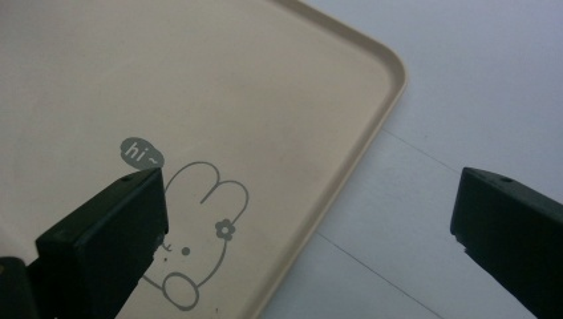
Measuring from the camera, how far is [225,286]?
0.159 metres

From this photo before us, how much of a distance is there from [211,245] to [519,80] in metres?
0.281

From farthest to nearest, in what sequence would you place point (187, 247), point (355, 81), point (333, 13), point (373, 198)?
point (333, 13)
point (355, 81)
point (373, 198)
point (187, 247)

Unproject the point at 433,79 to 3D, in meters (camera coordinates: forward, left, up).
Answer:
(0.236, -0.126, 0.066)

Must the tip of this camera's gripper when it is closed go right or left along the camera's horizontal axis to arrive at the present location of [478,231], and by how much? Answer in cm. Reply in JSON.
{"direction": "right", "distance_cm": 4.8}

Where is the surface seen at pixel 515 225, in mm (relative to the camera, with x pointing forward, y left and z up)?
(71, -58, -16)

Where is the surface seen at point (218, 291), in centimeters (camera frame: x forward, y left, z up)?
(15.8, 3.4, -7.3)

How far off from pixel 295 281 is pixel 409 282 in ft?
0.223

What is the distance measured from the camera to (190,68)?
8.68 inches

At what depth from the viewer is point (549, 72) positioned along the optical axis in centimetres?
25.1

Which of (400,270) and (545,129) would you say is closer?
(400,270)

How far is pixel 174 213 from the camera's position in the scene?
17.3 cm

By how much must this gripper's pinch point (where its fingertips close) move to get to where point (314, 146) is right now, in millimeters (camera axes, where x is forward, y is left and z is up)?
(88, -14, 15)

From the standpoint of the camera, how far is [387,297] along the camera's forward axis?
0.165 meters

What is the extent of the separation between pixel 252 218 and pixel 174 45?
0.153 metres

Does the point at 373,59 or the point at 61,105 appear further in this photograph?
the point at 373,59

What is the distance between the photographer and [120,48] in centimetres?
22.5

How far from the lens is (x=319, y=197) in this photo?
0.607 feet

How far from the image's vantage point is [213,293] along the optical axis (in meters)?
0.157

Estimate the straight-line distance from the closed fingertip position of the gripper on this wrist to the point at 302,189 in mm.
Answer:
76

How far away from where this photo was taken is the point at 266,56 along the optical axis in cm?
23.0

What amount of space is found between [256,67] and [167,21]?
89 mm

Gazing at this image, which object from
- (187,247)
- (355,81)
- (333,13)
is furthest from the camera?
(333,13)

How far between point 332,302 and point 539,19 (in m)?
0.333

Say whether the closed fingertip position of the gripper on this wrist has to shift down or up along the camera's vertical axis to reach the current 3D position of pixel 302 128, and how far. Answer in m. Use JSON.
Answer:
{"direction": "up", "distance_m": 0.028}

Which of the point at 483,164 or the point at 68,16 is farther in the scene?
the point at 68,16

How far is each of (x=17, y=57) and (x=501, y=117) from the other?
370mm
